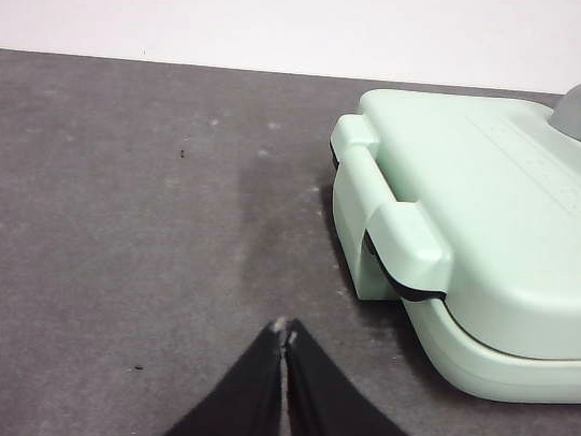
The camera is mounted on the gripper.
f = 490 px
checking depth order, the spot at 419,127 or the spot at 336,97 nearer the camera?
The spot at 419,127.
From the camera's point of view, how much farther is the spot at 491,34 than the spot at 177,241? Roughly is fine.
Approximately 372 mm.
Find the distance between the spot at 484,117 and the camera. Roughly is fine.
Approximately 362 mm.
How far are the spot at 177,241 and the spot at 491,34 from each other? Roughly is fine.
Approximately 592 mm.
